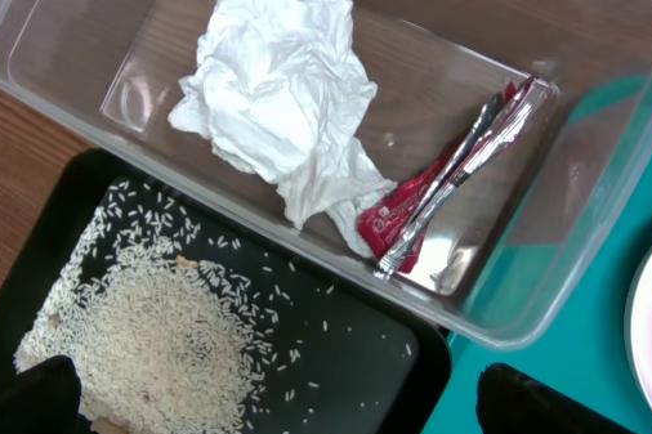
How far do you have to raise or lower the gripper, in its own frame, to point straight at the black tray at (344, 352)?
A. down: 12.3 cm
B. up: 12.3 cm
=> A
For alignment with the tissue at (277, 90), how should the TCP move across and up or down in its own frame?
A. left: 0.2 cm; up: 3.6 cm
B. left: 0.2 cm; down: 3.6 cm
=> A
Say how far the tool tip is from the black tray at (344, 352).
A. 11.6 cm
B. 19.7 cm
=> B
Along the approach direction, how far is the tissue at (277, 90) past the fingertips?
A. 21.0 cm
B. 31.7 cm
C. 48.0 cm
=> A
